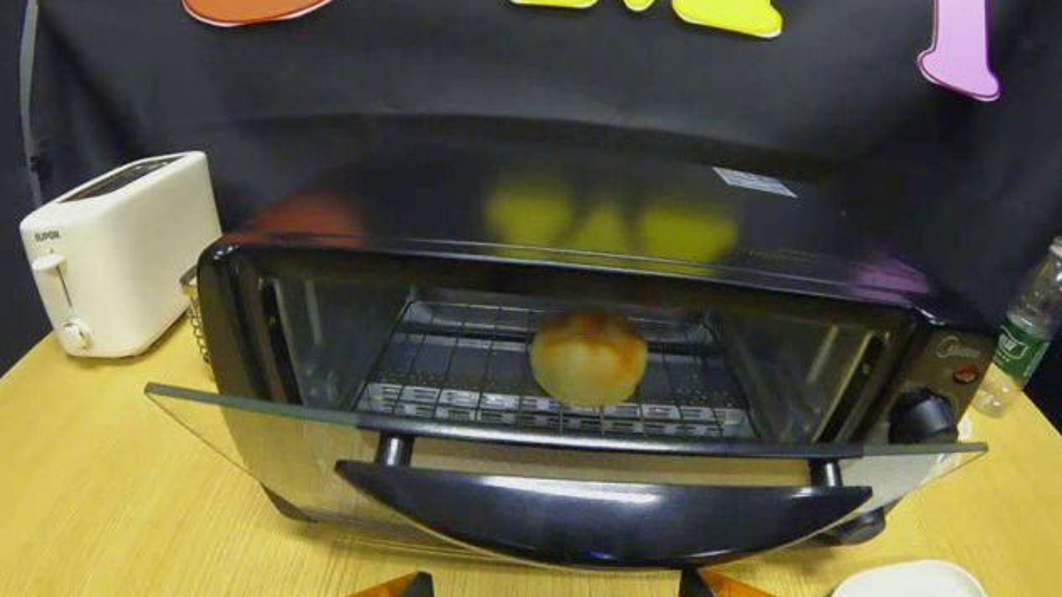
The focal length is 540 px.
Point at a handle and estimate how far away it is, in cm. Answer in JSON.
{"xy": [566, 522], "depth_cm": 11.5}
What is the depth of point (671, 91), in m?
0.520
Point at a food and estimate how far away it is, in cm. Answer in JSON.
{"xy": [588, 349], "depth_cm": 28.3}
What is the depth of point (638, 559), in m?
0.115
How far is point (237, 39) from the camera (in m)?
0.436
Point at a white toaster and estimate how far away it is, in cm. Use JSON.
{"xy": [118, 237], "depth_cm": 30.3}
